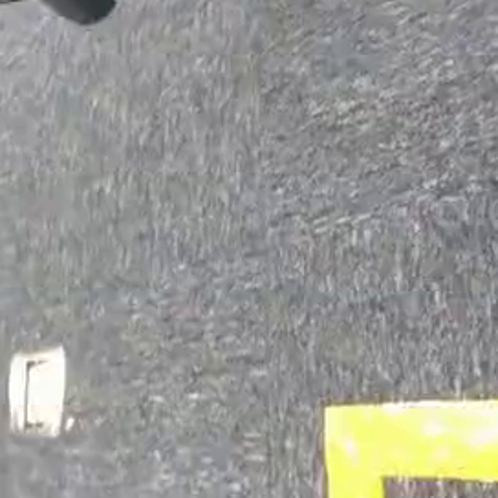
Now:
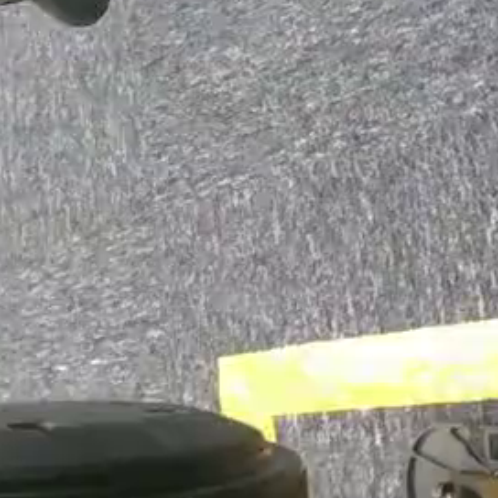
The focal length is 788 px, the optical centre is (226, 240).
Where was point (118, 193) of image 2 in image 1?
[228, 222]
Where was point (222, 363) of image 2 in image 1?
[329, 413]
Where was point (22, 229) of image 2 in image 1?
[128, 252]
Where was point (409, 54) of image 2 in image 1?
out of view
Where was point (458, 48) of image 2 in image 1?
out of view
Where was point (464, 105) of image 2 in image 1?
out of view
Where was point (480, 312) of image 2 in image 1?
out of view
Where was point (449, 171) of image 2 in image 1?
out of view
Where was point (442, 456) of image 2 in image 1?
out of view
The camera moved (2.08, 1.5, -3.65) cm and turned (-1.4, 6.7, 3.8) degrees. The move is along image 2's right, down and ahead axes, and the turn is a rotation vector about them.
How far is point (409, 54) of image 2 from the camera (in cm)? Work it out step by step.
Match in image 1: out of view, so can't triangulate
Estimated depth: about 61.5 cm
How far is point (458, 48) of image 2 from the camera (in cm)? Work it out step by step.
Match in image 1: out of view, so can't triangulate
Estimated depth: about 59.4 cm
